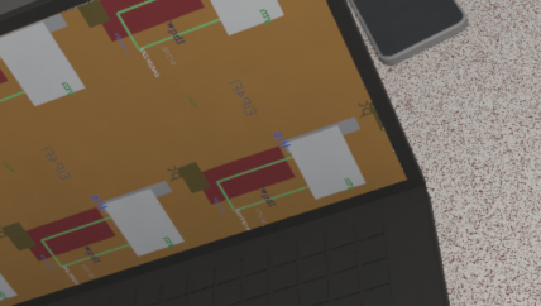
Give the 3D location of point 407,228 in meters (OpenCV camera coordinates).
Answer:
(0.082, 0.045, 0.568)

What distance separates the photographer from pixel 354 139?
1.866 feet

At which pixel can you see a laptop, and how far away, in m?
[167,194], 0.600 m

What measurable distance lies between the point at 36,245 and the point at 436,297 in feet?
0.871

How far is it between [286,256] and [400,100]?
14.9 cm

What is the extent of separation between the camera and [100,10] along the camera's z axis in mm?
528

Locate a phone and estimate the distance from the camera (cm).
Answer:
(401,0), 73.4 cm

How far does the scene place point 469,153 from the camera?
1.983 ft

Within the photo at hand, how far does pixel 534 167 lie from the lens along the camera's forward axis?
57.3 centimetres

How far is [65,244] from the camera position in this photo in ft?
2.064

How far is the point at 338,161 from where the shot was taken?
0.579 meters

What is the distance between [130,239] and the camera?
2.046 feet

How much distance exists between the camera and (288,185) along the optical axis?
591mm

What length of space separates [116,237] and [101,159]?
61mm

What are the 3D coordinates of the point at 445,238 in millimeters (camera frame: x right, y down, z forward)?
(105, 51, 566)
